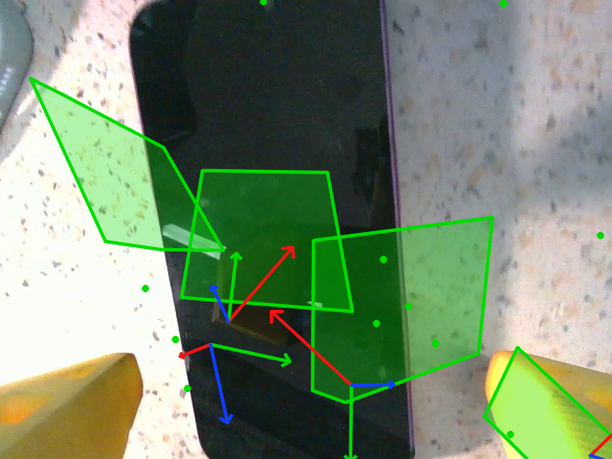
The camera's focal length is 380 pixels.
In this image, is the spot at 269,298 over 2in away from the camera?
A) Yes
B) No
A
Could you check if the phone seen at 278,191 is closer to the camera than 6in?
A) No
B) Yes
B
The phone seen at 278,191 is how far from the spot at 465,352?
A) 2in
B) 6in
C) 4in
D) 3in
D
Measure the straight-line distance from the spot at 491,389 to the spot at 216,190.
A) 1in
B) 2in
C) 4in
C
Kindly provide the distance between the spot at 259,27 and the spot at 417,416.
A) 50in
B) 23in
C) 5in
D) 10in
C
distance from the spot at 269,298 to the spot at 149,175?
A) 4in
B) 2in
B
